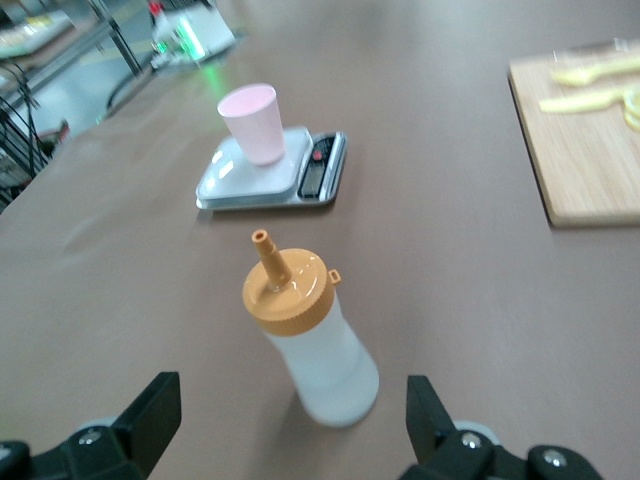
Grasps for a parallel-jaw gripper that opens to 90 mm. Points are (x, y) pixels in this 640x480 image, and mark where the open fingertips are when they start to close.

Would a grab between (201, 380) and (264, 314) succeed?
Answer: No

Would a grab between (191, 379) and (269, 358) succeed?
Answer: No

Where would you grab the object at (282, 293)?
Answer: [[235, 296], [327, 263]]

